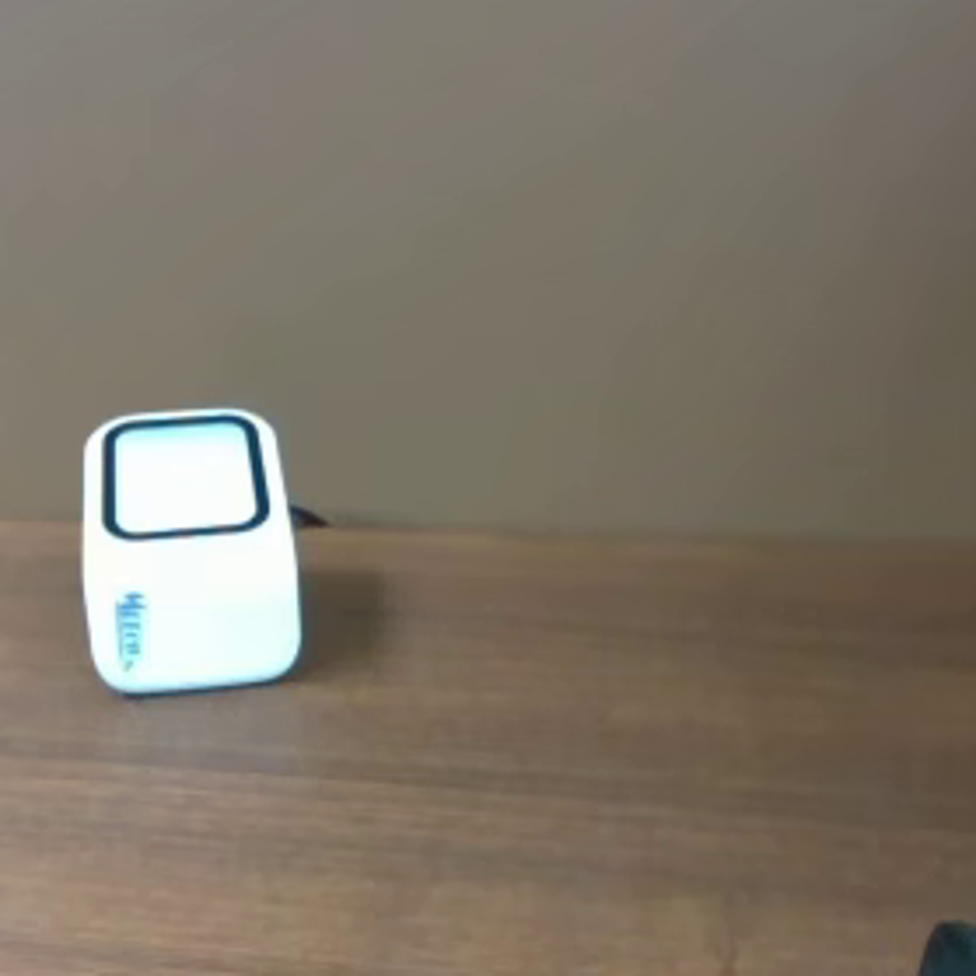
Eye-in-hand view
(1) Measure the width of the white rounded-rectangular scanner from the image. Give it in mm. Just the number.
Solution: 87
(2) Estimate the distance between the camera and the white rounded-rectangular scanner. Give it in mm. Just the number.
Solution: 483
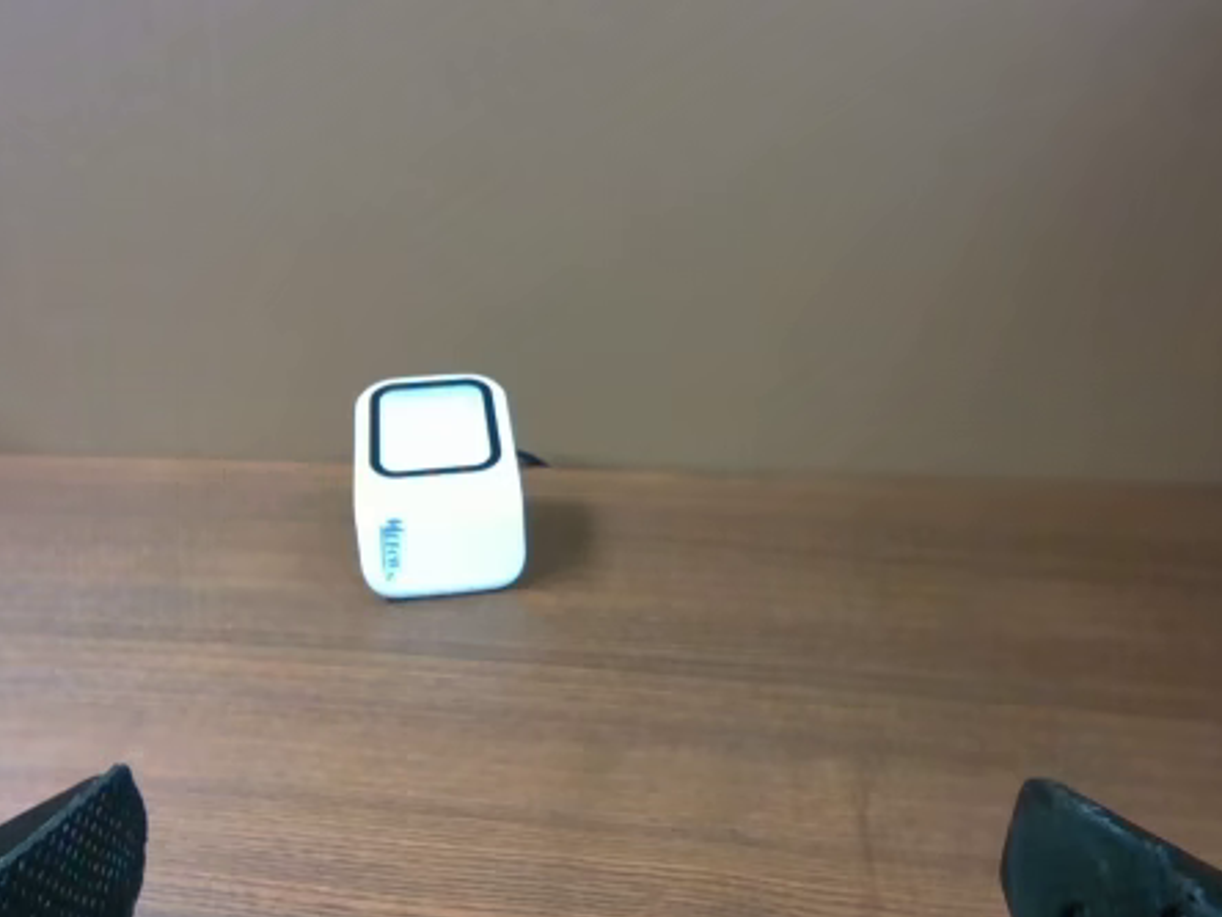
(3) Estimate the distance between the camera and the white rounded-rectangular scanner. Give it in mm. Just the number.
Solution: 487
